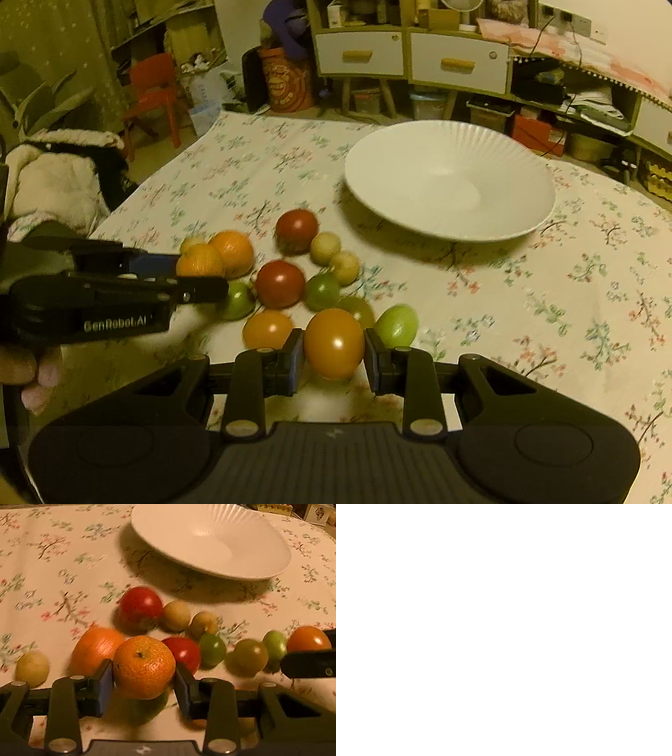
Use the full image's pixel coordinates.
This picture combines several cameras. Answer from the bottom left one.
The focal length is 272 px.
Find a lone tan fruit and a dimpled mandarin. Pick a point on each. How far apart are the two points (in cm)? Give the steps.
Lone tan fruit: at (32, 669), depth ≈ 18.1 cm
Dimpled mandarin: at (144, 667), depth ≈ 13.7 cm
Difference across the image ≈ 8.2 cm
Depth difference = 18.1 - 13.7 = 4.4 cm
Distance = sqrt(difference across the image^2 + depth difference^2) = sqrt(8.2^2 + 4.4^2) = 9.3 cm
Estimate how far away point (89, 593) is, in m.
0.269
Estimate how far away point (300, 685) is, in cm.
20.8
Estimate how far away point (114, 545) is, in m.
0.332
